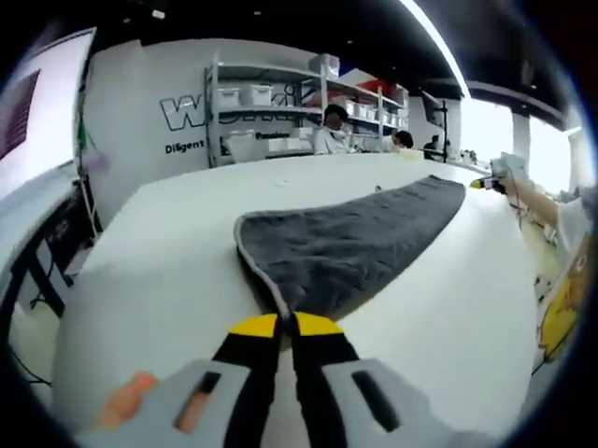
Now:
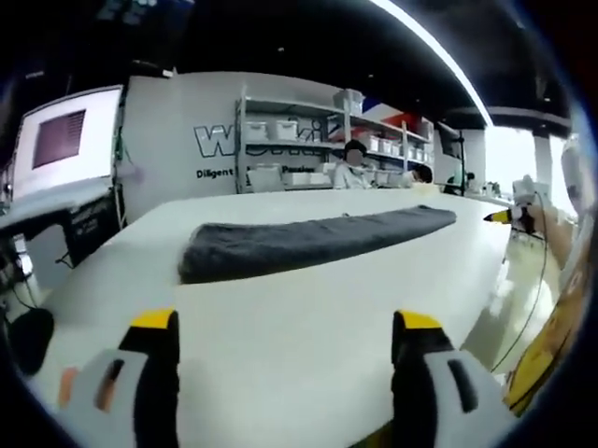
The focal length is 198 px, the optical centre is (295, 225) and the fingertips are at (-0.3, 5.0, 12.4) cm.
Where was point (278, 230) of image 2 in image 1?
[346, 214]
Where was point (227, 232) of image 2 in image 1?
[283, 226]
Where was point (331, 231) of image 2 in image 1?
[396, 212]
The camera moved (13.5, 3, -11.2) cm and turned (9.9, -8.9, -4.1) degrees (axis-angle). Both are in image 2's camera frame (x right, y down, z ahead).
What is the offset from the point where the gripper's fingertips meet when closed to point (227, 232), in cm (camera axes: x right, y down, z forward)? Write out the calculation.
In image 1: (283, 226)
Lens distortion: small
Corrected for the turn = (283, 226) rotated by (-9.9, 8.9, 4.1) degrees = (313, 261)
Disparity in x = 313 - 227 = 86 px
Pixels from centre = 313 - 295 = 18 px
Depth = (focal length * move right - pixels from centre * move ahead) / disparity = (198 * 13.5 - 18 * (-11.2)) / 86 = (2673 - (-201.6)) / 86 = 2874.6 / 86 = 33.4 cm
Right of the camera ≈ -12.0 cm
Down from the camera ≈ 1.4 cm
From the fingertips = (right, down, depth) - fingertips = (-12.0, 1.4, 33.4) - (-0.3, 5.0, 12.4) = (-11.7, -3.6, 21.0) cm
Between the fingers? no
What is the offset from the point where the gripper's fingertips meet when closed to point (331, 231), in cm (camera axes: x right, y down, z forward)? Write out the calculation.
In image 1: (396, 212)
Lens distortion: too large to triangulate
Depth ≈ 36.2 cm
Right of the camera ≈ 6.6 cm
Down from the camera ≈ 1.3 cm
From the fingertips = (right, down, depth) - fingertips = (6.6, 1.3, 36.2) - (-0.3, 5.0, 12.4) = (6.9, -3.7, 23.8) cm
Between the fingers? no
